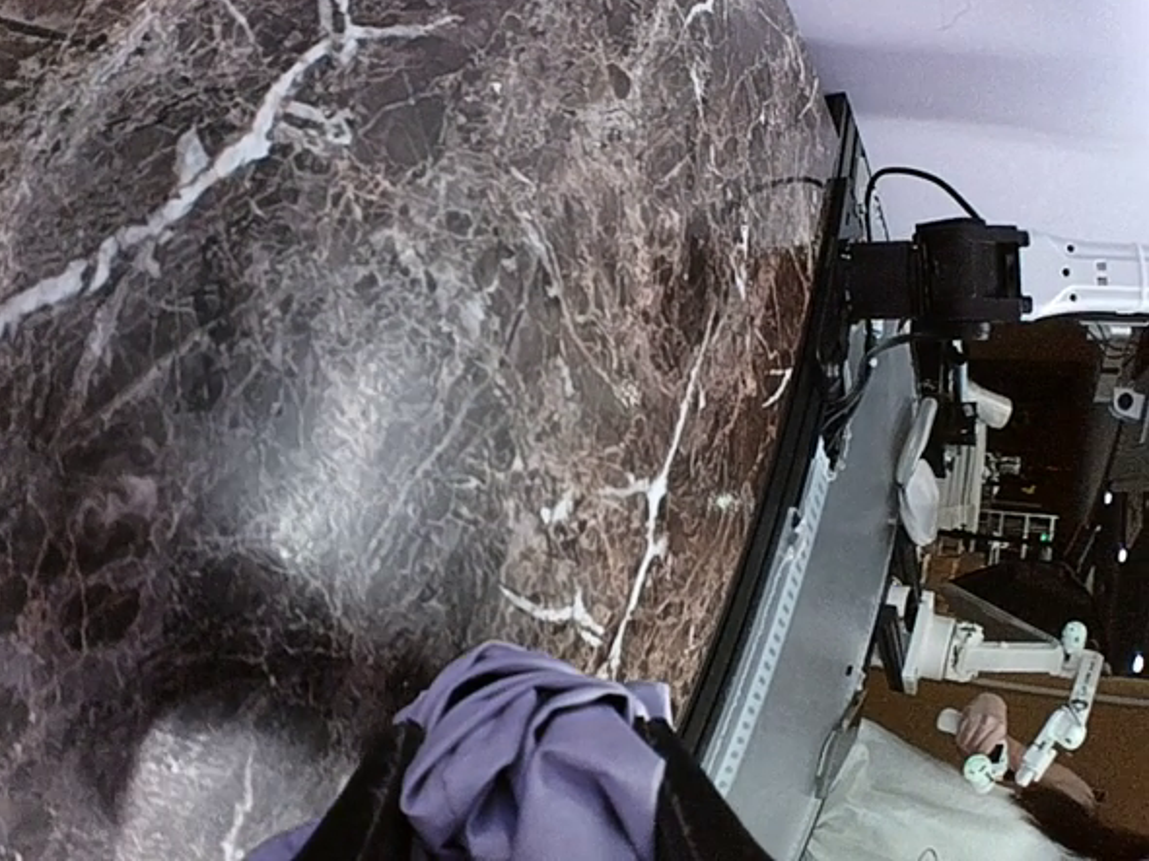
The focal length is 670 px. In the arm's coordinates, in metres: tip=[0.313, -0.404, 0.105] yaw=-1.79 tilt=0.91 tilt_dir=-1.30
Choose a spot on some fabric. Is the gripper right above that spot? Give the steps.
Fabric: pixel (535, 768)
Where the gripper would land: (259, 611)
Offset right in the picture: about -0.015 m (as if seen from straight overhead; perspective puts the point's pixel right of the landing spot)
Offset up in the picture: about 0.010 m (as if seen from straight overhead; perspective puts the point's pixel below the landing spot)
Picture right, in the arm's axes = (cos(yaw), sin(yaw)) = (cos(-1.79), sin(-1.79)) = (-0.217, -0.976)
Picture up, in the arm's axes = (-sin(yaw), cos(yaw)) = (0.976, -0.217)
Move = offset right * picture right + offset up * picture up = -0.015 * (-0.217, -0.976) + 0.010 * (0.976, -0.217) = (0.013, 0.012) m
Goal = tip + move = (0.313, -0.404) + (0.013, 0.012) = (0.326, -0.392) m
Distance to move = sqrt(0.013^2 + 0.012^2) = 0.018 m
Lined up (within 0.02 m)? 0.018 < 0.02, so yes
